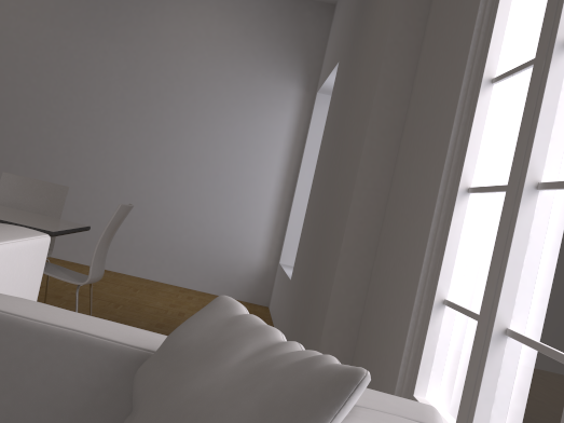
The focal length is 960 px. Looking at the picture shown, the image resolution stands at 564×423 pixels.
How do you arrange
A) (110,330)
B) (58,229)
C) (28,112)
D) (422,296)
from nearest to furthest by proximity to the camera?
1. (110,330)
2. (422,296)
3. (58,229)
4. (28,112)

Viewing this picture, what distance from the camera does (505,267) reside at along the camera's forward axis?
2.74 meters

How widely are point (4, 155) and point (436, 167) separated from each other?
7733mm

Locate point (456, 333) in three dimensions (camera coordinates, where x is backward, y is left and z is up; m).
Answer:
(-3.29, -0.58, -0.41)

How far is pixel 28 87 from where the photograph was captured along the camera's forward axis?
10.7 metres

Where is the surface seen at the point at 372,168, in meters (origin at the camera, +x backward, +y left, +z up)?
(-5.11, -0.47, 0.23)

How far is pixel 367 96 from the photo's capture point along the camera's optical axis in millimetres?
5460

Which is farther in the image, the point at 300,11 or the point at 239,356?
the point at 300,11

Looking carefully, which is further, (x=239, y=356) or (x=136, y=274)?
(x=136, y=274)

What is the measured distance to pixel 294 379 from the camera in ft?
3.57

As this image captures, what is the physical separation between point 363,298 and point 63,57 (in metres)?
6.72

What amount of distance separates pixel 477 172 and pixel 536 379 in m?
1.20

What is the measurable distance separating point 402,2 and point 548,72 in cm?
248

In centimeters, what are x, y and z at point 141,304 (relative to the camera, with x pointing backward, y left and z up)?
(-846, 125, -83)

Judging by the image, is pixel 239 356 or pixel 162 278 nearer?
pixel 239 356

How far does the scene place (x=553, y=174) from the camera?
8.65 feet

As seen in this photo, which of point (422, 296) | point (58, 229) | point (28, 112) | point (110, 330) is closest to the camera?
point (110, 330)

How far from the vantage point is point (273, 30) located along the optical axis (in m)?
10.8

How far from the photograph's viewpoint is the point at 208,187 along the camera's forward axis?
35.5ft

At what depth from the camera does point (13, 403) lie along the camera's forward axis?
1408 mm

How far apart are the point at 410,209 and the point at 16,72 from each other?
24.5ft

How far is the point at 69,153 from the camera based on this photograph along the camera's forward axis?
10.7 m

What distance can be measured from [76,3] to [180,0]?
1.21 metres
